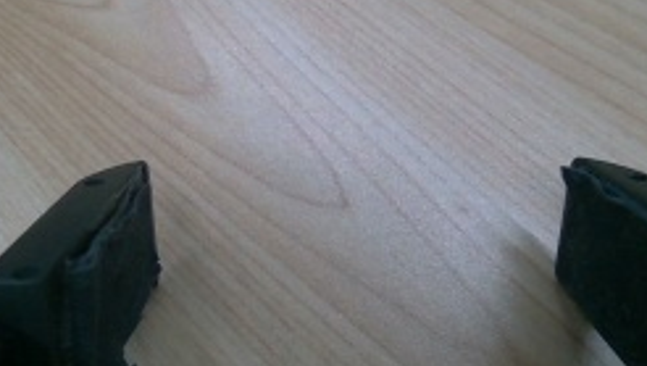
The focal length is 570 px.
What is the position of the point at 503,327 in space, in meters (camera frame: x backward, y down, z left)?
(-0.107, 0.026, -0.033)

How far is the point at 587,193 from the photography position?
0.278ft

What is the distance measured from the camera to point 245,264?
111mm

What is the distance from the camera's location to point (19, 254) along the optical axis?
65 mm

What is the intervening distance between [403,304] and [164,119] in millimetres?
64

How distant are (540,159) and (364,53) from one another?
4.6cm

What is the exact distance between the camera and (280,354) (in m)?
0.104

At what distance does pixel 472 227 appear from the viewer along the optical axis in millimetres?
115

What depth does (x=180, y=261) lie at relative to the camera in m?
0.110

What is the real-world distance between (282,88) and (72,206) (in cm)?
6.3

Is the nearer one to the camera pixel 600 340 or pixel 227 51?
pixel 600 340

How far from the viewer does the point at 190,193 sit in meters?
0.117

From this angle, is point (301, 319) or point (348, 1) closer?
point (301, 319)

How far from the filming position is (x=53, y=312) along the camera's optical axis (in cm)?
6.1

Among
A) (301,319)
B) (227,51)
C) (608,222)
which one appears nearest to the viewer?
(608,222)

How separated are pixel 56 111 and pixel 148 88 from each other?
21 millimetres

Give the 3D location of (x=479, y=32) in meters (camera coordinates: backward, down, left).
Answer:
(-0.137, -0.036, -0.038)

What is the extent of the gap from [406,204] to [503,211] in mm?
20

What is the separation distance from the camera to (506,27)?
138 millimetres

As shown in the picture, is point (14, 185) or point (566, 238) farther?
point (14, 185)

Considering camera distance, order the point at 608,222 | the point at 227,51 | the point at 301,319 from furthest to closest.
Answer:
the point at 227,51, the point at 301,319, the point at 608,222

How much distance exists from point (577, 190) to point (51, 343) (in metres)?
0.074

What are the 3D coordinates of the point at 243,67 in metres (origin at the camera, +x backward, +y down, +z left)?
(-0.131, -0.027, 0.019)
